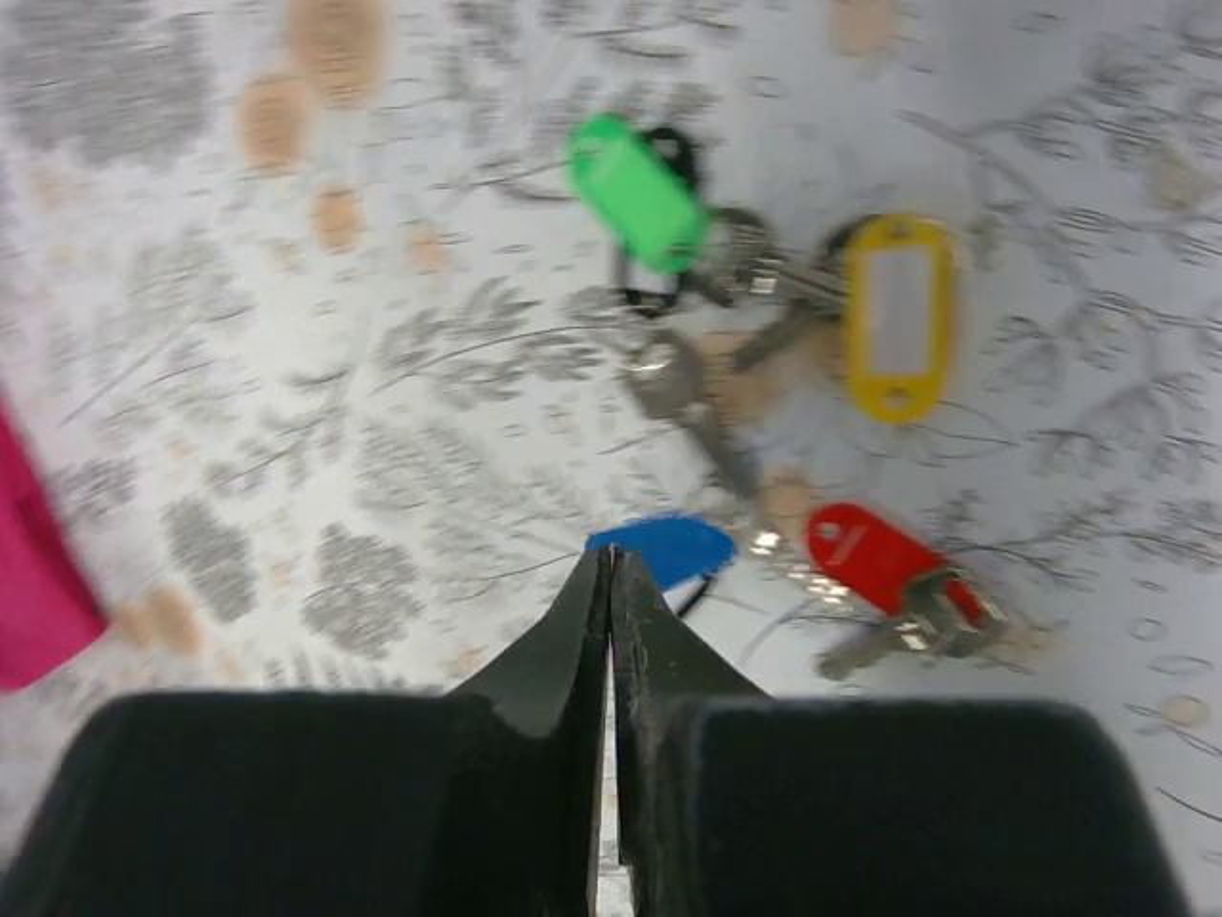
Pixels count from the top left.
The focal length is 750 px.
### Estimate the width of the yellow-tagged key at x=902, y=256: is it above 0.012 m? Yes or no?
yes

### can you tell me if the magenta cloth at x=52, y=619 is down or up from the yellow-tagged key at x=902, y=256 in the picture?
down

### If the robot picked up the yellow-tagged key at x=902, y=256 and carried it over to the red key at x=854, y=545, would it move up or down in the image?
down

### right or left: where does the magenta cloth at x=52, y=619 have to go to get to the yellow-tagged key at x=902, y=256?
right

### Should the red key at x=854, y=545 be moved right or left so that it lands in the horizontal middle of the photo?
left

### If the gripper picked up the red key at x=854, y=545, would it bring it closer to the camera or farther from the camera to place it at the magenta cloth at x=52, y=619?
farther

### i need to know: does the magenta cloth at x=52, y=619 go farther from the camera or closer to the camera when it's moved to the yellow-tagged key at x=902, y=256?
closer

